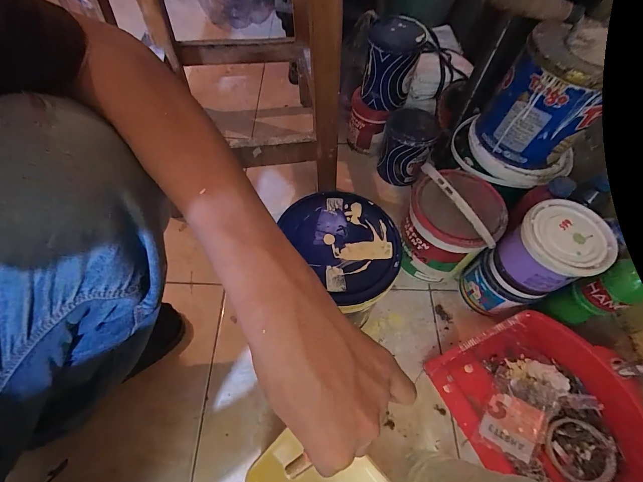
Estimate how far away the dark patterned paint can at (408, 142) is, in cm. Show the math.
Edge pixels: (423, 109), (388, 184)
Physical size: about 18.4 cm
Size in the image = sqrt((423 - 388)^2 + (184 - 109)^2) = 83 px
Focal length: about 310 px
Depth = focal length * physical size / size in the image = 310 * 18.4 / 83 = 68.7 cm
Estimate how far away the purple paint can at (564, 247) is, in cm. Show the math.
Edge pixels: (501, 265), (607, 223)
Physical size: about 16.5 cm
Size in the image = sqrt((607 - 501)^2 + (265 - 223)^2) = 114 px
Depth = focal length * physical size / size in the image = 310 * 16.5 / 114 = 44.9 cm
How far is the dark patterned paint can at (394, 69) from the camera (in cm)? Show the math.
Edge pixels: (403, 16), (372, 109)
Physical size: about 20.0 cm
Size in the image = sqrt((403 - 372)^2 + (109 - 16)^2) = 98 px
Depth = focal length * physical size / size in the image = 310 * 20.0 / 98 = 63.3 cm
